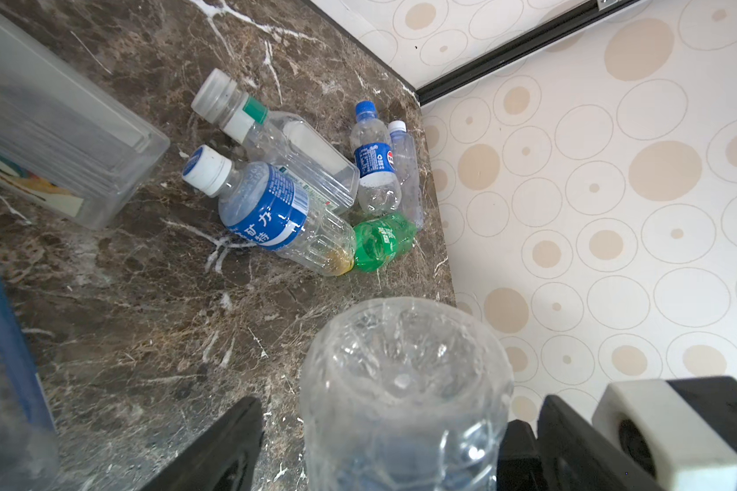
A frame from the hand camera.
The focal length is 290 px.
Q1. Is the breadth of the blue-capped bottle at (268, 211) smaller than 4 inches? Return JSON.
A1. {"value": true}

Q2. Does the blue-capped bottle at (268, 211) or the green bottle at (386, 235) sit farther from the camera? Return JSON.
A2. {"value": "green bottle"}

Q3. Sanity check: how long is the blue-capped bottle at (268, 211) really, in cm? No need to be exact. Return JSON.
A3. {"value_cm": 17}

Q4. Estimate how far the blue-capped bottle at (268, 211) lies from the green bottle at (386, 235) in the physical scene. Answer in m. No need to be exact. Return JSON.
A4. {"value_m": 0.17}

